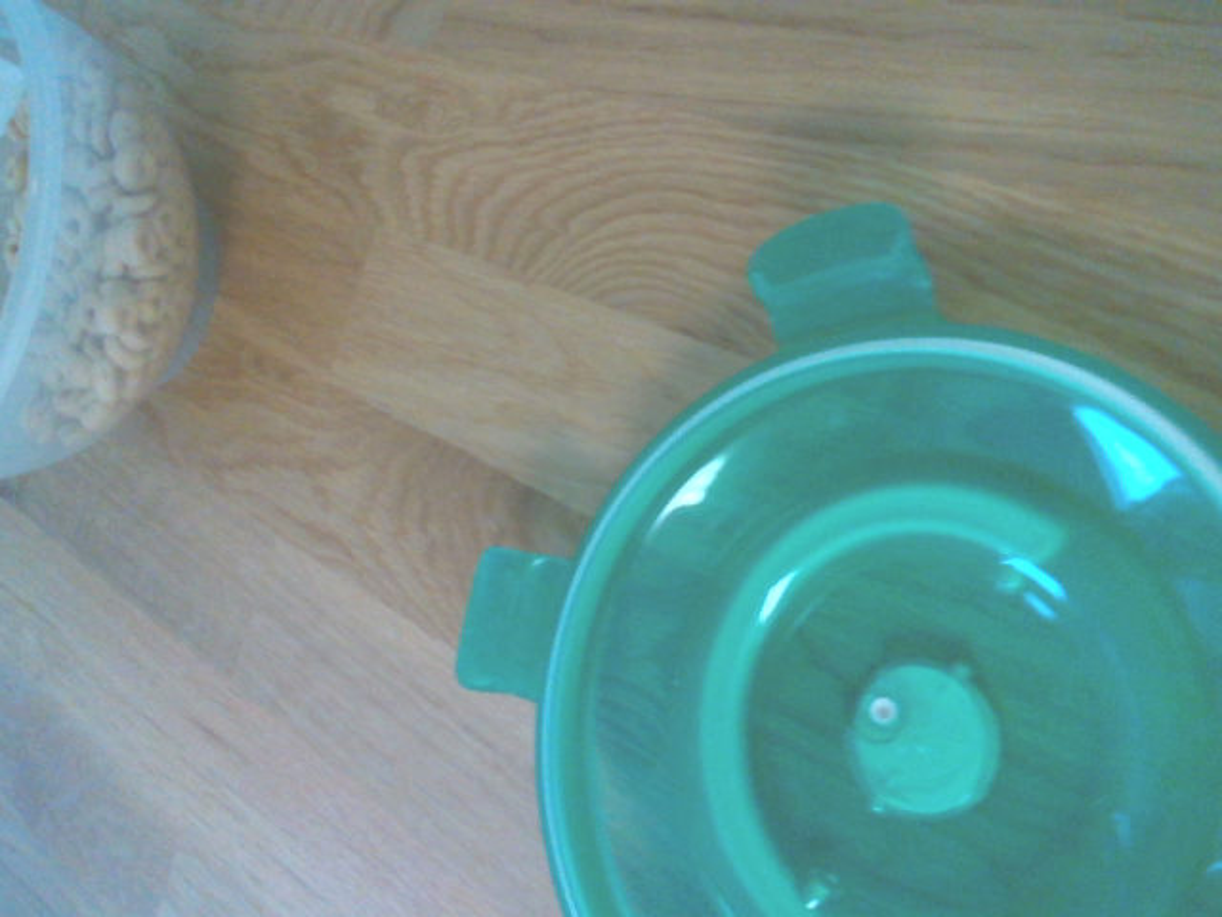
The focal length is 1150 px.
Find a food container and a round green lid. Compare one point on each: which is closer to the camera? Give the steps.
Food container: pixel (75, 247), depth ≈ 31.5 cm
Round green lid: pixel (900, 669), depth ≈ 23.6 cm
Comparison: 23.6 < 31.5
Closer: round green lid
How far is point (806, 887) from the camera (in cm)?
24.4
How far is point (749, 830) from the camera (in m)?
0.252
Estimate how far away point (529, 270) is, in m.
0.306
